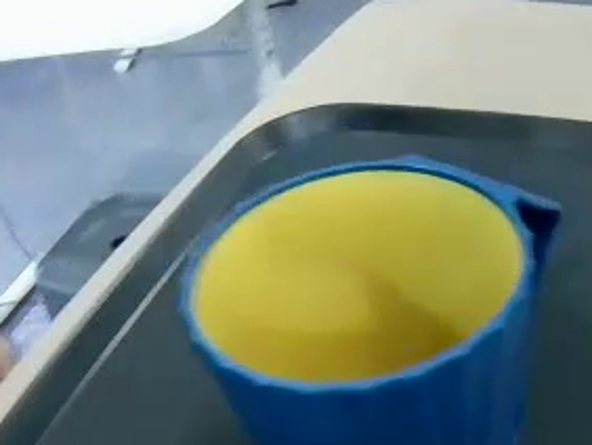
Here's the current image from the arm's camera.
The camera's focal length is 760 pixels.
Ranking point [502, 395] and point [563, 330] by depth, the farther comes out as point [563, 330].
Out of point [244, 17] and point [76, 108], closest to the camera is point [244, 17].
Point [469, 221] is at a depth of 7.1 inches.
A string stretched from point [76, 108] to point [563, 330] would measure 110.0 inches.
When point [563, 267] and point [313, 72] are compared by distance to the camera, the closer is point [563, 267].
